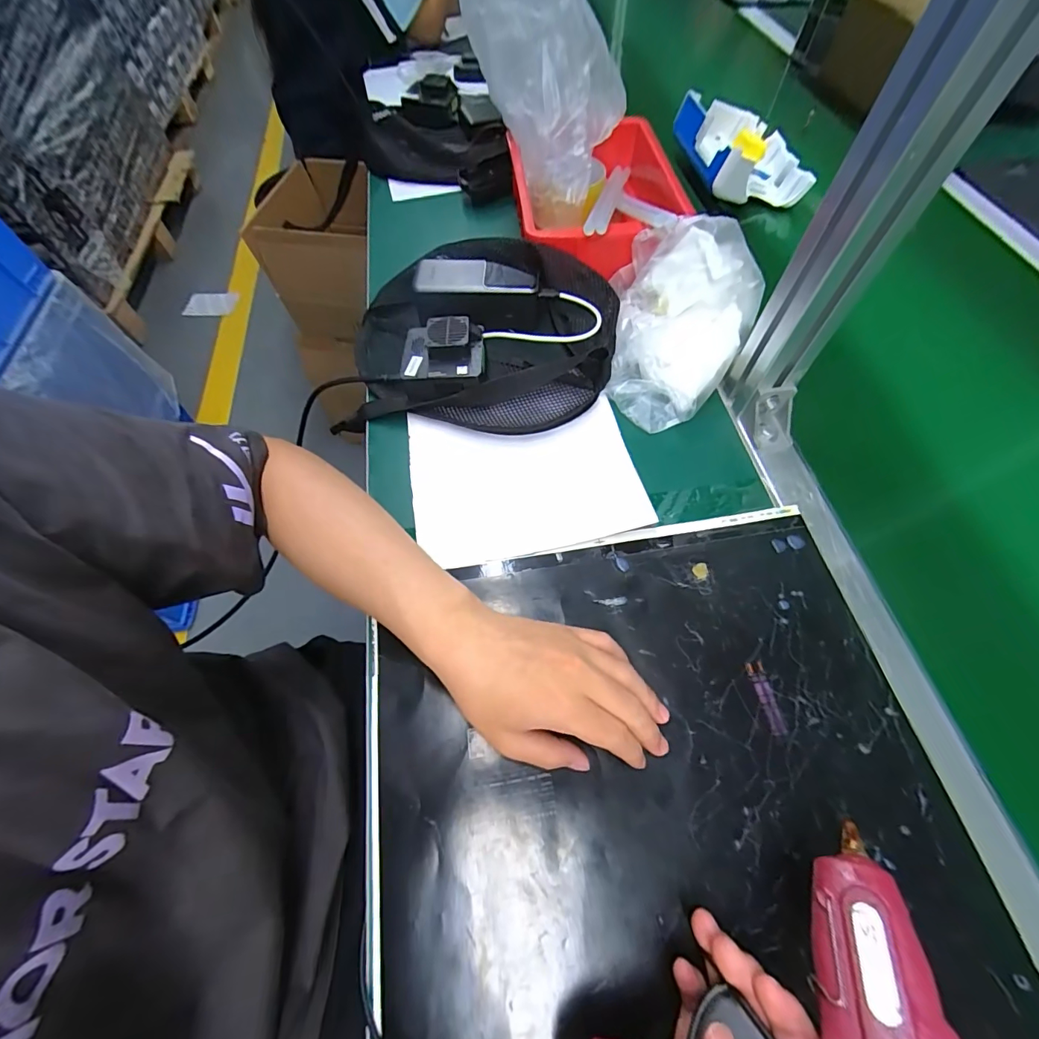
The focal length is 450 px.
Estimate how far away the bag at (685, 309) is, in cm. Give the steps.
Endpoints: (736, 219), (621, 413)
Real size ≈ 21.2 cm
Size in the image = √((736 − 621)² + (413 − 219)²) = 226 px
Depth = focal length × real size / size in the image = 450 × 21.2 / 226 = 42.2 cm
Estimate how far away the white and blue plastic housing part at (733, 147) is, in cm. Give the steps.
Endpoints: (687, 92), (790, 207)
Real size ≈ 21.0 cm
Size in the image = √((790 − 687)² + (207 − 92)²) = 154 px
Depth = focal length × real size / size in the image = 450 × 21.0 / 154 = 61.4 cm
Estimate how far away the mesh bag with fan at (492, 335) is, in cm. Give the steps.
Endpoints: (356, 337), (615, 335)
Real size ≈ 26.9 cm
Size in the image = √((615 − 356)² + (337 − 335)²) = 259 px
Depth = focal length × real size / size in the image = 450 × 26.9 / 259 = 46.7 cm
